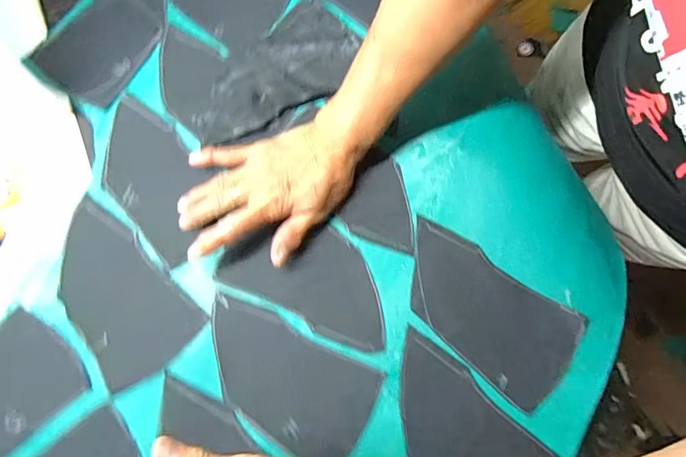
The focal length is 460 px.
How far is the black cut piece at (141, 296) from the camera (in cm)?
40.9
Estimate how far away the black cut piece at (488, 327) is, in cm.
41.6
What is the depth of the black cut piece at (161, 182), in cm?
44.8
